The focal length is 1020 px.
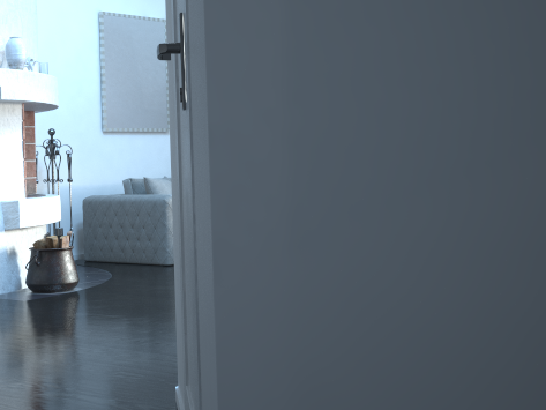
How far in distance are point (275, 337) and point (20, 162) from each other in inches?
245

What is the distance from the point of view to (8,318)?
5.96 metres

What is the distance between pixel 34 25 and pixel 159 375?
14.5 ft

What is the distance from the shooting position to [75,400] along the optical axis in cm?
383

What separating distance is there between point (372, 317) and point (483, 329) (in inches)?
6.3

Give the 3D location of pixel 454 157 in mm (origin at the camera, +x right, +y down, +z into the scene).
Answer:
(230, -61, 1335)

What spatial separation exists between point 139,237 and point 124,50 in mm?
2195

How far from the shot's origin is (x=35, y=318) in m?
5.94

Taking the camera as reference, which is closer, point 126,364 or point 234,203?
point 234,203

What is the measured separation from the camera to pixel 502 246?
1.30m

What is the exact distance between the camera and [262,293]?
153 centimetres

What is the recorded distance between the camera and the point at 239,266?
5.10 ft

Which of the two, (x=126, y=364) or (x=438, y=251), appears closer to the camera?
(x=438, y=251)

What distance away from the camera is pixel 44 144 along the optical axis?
9.36m

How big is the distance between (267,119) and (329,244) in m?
0.21

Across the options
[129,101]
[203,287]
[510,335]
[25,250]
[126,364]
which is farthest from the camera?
[129,101]

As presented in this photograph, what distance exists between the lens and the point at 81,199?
974 cm

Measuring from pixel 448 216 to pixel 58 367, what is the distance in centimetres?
338

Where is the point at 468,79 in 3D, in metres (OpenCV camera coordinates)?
(0.25, -0.16, 1.32)

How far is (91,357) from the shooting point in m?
4.67

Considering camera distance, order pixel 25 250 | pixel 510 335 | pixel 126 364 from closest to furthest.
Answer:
pixel 510 335 < pixel 126 364 < pixel 25 250

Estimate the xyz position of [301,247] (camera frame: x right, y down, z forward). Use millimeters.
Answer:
(40, 61, 1483)
